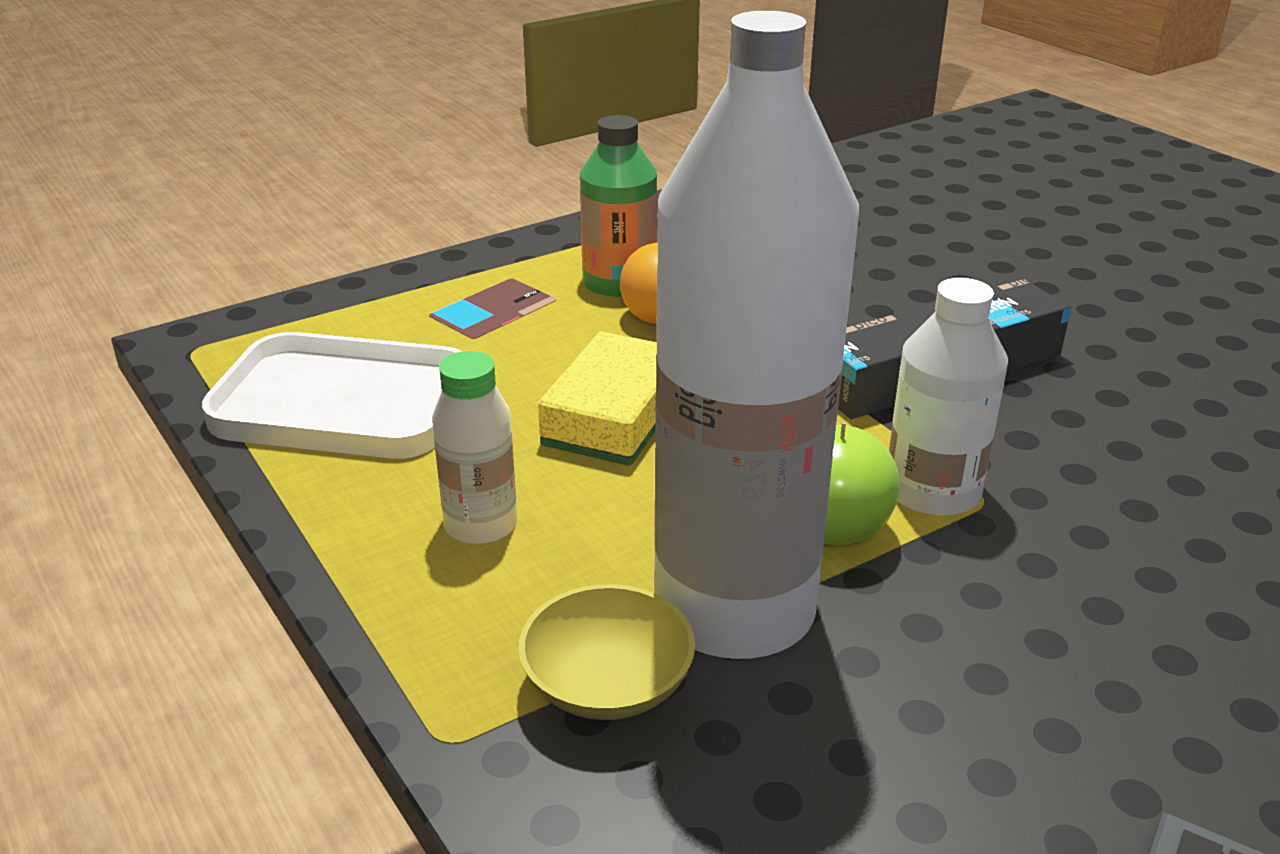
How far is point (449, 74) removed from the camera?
3502mm

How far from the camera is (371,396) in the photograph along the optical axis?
0.836 meters

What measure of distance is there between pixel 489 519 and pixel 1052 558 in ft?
1.055

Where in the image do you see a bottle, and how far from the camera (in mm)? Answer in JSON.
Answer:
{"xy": [750, 351], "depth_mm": 531}

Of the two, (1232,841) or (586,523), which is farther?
(586,523)

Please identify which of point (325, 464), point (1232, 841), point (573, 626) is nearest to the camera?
point (1232, 841)

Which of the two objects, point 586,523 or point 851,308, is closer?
point 586,523

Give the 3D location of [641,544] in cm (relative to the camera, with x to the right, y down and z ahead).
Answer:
(0.1, 6.8, 70.9)

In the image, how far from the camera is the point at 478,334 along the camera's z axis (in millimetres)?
911

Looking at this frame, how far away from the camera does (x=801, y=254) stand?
1.667 ft

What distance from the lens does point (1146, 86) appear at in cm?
342.1

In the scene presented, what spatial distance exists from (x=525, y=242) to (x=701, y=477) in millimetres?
520

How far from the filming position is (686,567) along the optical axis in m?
0.612

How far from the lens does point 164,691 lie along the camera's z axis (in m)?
1.511

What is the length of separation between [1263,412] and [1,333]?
2.143 meters

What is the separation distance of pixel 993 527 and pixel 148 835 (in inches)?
40.74

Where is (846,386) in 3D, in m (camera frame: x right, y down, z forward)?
(0.136, -0.027, 0.811)

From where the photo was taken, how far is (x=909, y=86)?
2870mm
